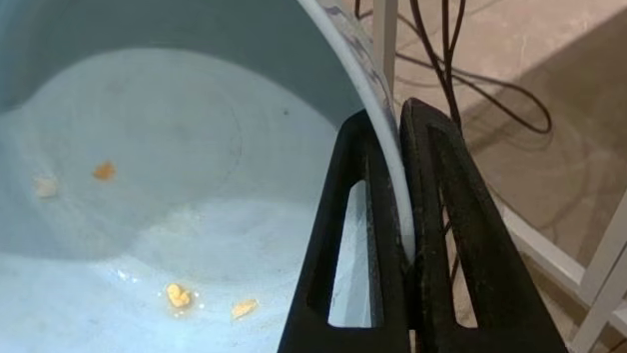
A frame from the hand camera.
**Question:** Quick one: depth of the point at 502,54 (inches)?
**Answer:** 44.9 in

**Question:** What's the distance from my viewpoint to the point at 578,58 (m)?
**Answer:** 1.124 m

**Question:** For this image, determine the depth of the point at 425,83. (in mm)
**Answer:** 1114 mm

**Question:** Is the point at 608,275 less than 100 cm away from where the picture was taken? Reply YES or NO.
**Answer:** YES

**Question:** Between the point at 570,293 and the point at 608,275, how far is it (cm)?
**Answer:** 20.3 cm

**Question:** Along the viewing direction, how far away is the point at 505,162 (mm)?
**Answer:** 986 mm

